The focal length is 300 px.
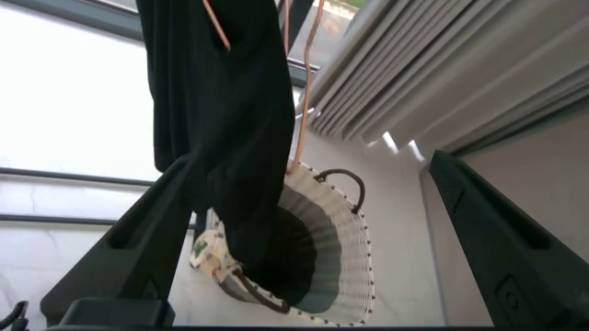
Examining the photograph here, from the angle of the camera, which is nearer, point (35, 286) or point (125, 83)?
point (35, 286)

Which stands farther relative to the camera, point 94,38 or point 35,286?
point 94,38

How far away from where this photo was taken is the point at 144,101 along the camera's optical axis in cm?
133.1

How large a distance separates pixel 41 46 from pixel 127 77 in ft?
1.169

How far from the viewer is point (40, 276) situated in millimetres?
977

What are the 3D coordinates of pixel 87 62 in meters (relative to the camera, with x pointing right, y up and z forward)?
(-0.909, 0.454, 1.307)

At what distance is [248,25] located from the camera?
16.52 inches

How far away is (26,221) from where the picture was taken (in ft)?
3.373

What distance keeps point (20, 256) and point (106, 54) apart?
891mm

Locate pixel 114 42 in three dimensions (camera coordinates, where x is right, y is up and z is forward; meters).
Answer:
(-0.826, 0.568, 1.368)

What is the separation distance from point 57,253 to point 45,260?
3.8cm

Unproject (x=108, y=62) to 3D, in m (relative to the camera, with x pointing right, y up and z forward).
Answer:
(-0.836, 0.463, 1.336)

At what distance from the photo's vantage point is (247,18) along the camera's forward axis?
0.422 m

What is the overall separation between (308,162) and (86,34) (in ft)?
3.929

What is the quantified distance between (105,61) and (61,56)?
0.169 meters

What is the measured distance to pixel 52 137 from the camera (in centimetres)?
116.9

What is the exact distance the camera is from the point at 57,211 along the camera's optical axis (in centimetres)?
107.3

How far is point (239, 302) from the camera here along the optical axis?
1193mm

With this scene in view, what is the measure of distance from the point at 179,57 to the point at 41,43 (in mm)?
1188

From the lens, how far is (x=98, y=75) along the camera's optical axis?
1306 millimetres
